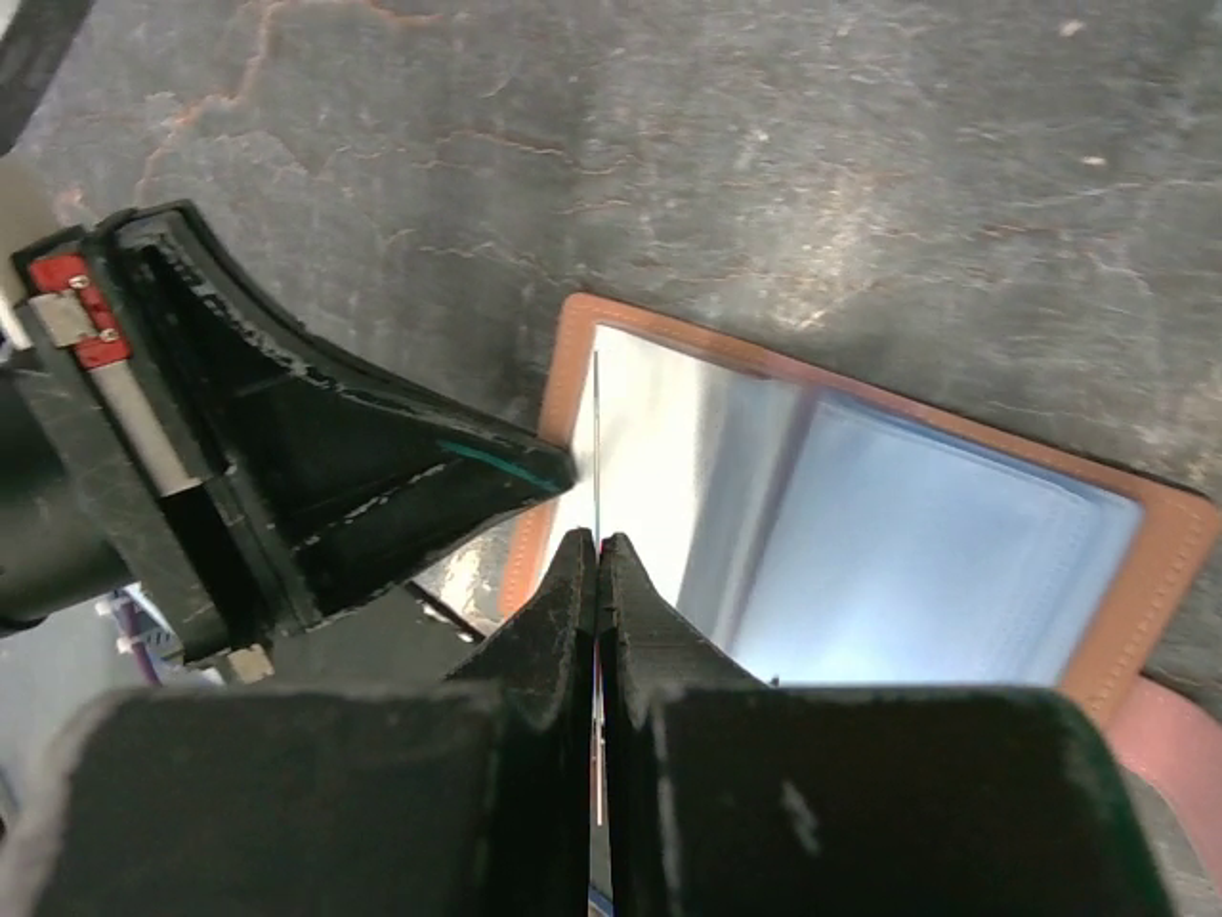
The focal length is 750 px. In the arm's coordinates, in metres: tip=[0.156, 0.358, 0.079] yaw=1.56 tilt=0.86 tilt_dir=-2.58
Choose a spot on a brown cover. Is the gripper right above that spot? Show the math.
Brown cover: pixel (1177, 533)
Where the gripper would land: (728, 484)
Error right in the image ~ 0.100 m
Error up in the image ~ 0.000 m
Image right, in the arm's axes = (cos(yaw), sin(yaw)) = (cos(1.56), sin(1.56)) = (0.011, 1.000)
Image up, in the arm's axes = (-sin(yaw), cos(yaw)) = (-1.000, 0.011)
Move = error right * image right + error up * image up = 0.100 * (0.011, 1.000) + 0.000 * (-1.000, 0.011) = (0.001, 0.100) m
Target = tip + move = (0.156, 0.358) + (0.001, 0.100) = (0.157, 0.458) m
Distance to move = sqrt(0.001**2 + 0.100**2) = 0.100 m
Lined up (within 0.02 m)? 0.100 >= 0.02, so no
